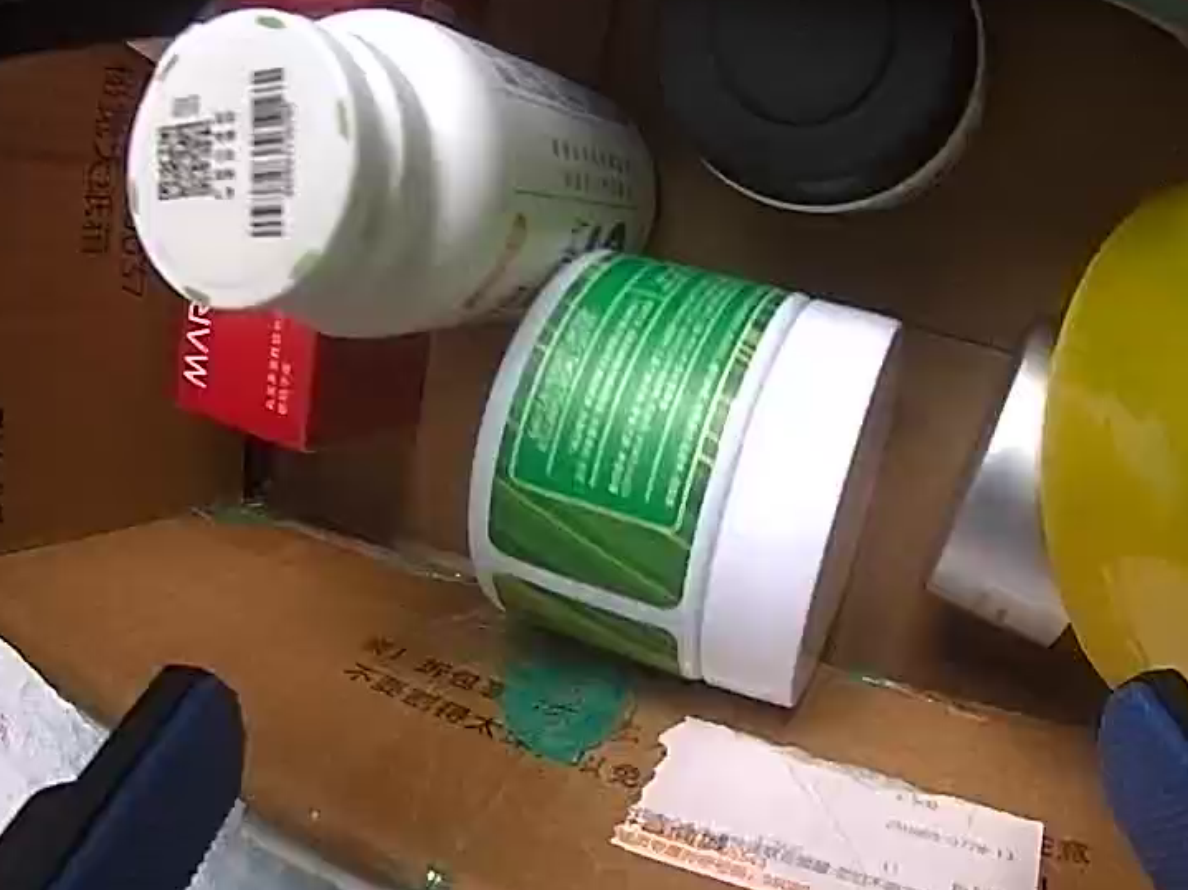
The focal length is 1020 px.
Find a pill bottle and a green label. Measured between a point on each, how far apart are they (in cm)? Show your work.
Pill bottle: at (678, 449), depth ≈ 14.0 cm
Green label: at (641, 354), depth ≈ 14.3 cm
Difference in the image plane ≈ 1.4 cm
Depth difference = 14.3 - 14.0 = 0.3 cm
Total distance = sqrt(difference in the image plane^2 + depth difference^2) = sqrt(1.4^2 + 0.3^2) = 1.4 cm
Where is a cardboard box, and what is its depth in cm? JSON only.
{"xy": [337, 606], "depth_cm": 19.1}
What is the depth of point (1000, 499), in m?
0.141
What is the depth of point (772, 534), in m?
0.136
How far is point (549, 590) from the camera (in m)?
0.156
